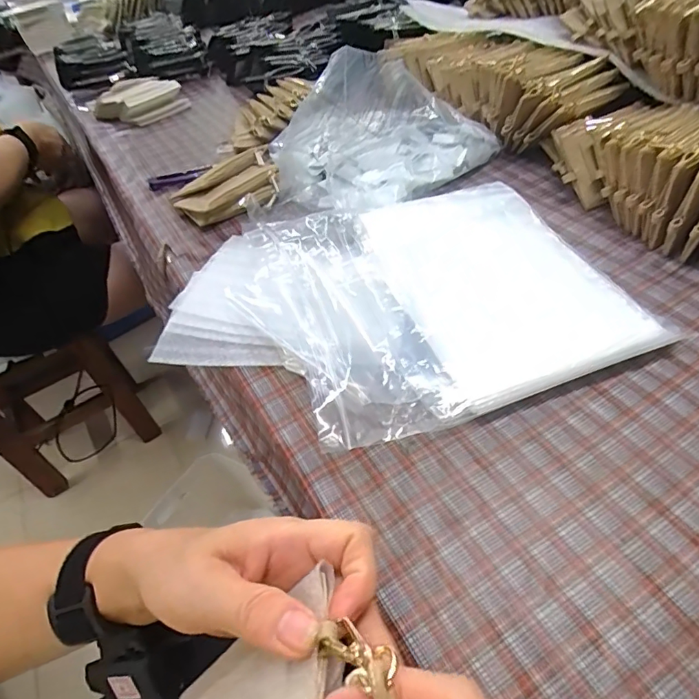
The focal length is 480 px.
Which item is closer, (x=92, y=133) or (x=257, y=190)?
(x=257, y=190)

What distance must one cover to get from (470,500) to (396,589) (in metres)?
0.065

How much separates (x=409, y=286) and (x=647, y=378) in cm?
17.4

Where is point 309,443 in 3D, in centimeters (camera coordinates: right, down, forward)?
(-2.6, 6.1, 30.9)

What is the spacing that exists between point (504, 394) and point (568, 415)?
4.3 centimetres

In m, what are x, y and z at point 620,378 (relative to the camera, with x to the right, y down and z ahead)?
(0.184, 0.020, 0.322)

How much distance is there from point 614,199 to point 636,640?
1.146 feet

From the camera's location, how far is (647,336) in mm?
323

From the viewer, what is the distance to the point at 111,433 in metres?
1.139

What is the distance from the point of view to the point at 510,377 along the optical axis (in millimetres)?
316

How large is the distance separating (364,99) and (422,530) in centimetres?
42.1

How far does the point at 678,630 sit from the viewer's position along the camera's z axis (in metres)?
0.222

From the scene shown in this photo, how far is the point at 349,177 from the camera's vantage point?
51.2 centimetres

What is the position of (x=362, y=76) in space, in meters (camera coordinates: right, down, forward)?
(0.012, -0.266, 0.465)

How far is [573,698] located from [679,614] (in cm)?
6.7

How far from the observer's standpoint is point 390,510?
275 mm

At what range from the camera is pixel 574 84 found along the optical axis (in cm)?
49.8

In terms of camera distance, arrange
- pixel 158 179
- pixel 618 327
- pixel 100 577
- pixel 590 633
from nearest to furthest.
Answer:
1. pixel 590 633
2. pixel 100 577
3. pixel 618 327
4. pixel 158 179

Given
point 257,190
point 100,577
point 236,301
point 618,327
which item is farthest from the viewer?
point 257,190

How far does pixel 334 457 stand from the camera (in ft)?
0.984

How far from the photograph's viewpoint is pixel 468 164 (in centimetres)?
51.2

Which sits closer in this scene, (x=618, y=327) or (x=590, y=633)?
(x=590, y=633)

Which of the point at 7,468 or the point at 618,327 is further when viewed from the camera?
the point at 7,468
